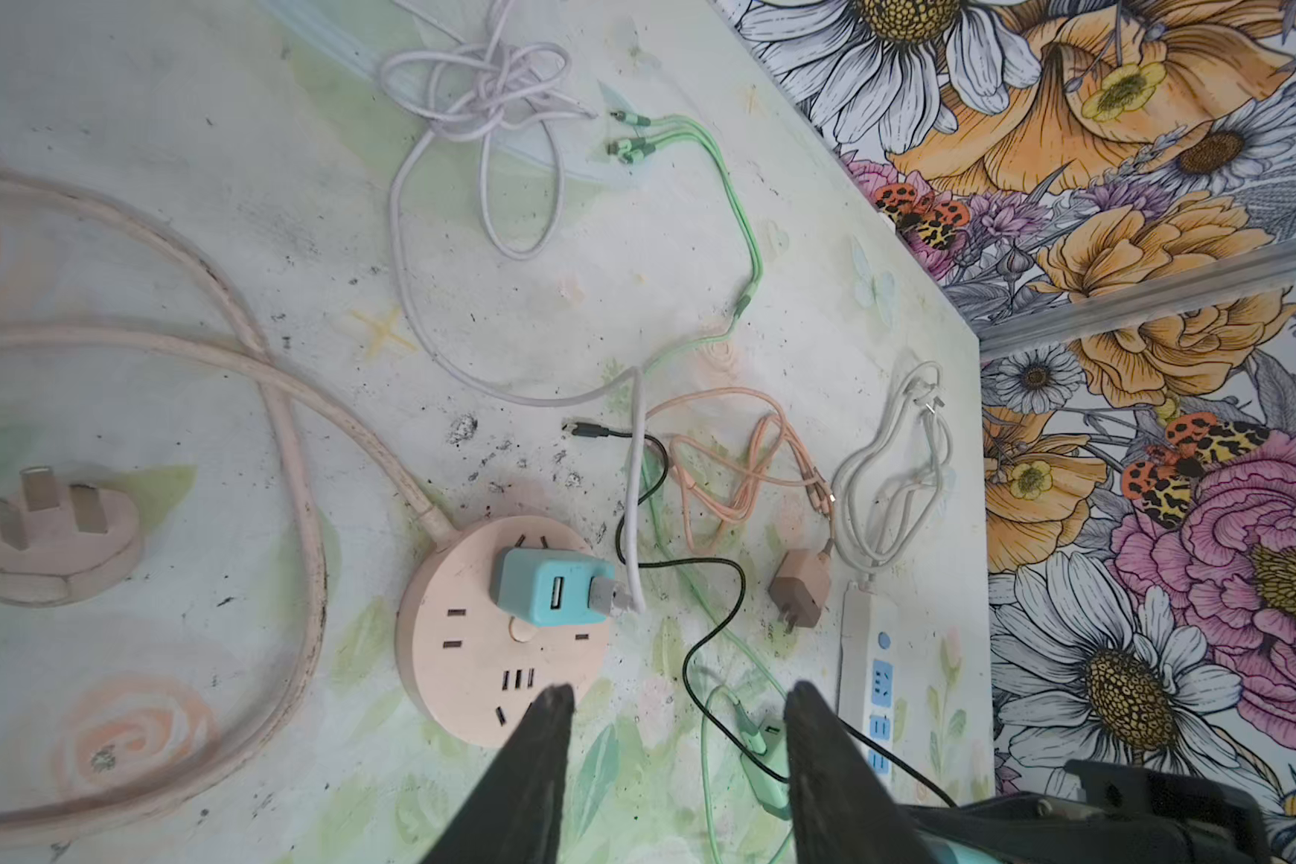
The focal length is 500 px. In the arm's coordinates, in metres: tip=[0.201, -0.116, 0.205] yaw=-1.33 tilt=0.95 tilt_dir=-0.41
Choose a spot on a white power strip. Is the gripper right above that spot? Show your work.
White power strip: pixel (869, 612)
Spot straight below the gripper: (422, 631)
Gap right in the picture ≈ 0.375 m
Gap up in the picture ≈ -0.015 m, after correcting for the viewing angle (in raw pixels, the point is above the landing spot)
Picture right, in the arm's axes = (cos(yaw), sin(yaw)) = (cos(-1.33), sin(-1.33)) = (0.238, -0.971)
Picture up, in the arm's axes = (-sin(yaw), cos(yaw)) = (0.971, 0.238)
Move = gap right * picture right + gap up * picture up = 0.375 * (0.238, -0.971) + (-0.015) * (0.971, 0.238) = (0.075, -0.368) m
Target = tip + move = (0.201, -0.116) + (0.075, -0.368) = (0.276, -0.484) m
Length of the move = sqrt(0.075^2 + (-0.368)^2) = 0.376 m
Lined up (within 0.02 m)? 0.376 >= 0.02, so no
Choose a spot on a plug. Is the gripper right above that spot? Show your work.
Plug: pixel (546, 584)
Spot straight below the gripper: (422, 631)
Gap right in the picture ≈ 0.033 m
Gap up in the picture ≈ 0.019 m
Picture right, in the arm's axes = (cos(yaw), sin(yaw)) = (cos(-1.33), sin(-1.33)) = (0.238, -0.971)
Picture up, in the arm's axes = (-sin(yaw), cos(yaw)) = (0.971, 0.238)
Move = gap right * picture right + gap up * picture up = 0.033 * (0.238, -0.971) + 0.019 * (0.971, 0.238) = (0.026, -0.028) m
Target = tip + move = (0.201, -0.116) + (0.026, -0.028) = (0.227, -0.144) m
Length of the move = sqrt(0.026^2 + (-0.028)^2) = 0.038 m
Lined up (within 0.02 m)? 0.038 >= 0.02, so no
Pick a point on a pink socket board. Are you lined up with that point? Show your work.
Pink socket board: pixel (472, 674)
Spot straight below the gripper: (422, 631)
Gap right in the picture ≈ 0.023 m
Gap up in the picture ≈ -0.019 m
Picture right, in the arm's axes = (cos(yaw), sin(yaw)) = (cos(-1.33), sin(-1.33)) = (0.238, -0.971)
Picture up, in the arm's axes = (-sin(yaw), cos(yaw)) = (0.971, 0.238)
Move = gap right * picture right + gap up * picture up = 0.023 * (0.238, -0.971) + (-0.019) * (0.971, 0.238) = (-0.013, -0.027) m
Target = tip + move = (0.201, -0.116) + (-0.013, -0.027) = (0.188, -0.143) m
Length of the move = sqrt((-0.013)^2 + (-0.027)^2) = 0.030 m
Lined up (within 0.02 m)? 0.030 >= 0.02, so no
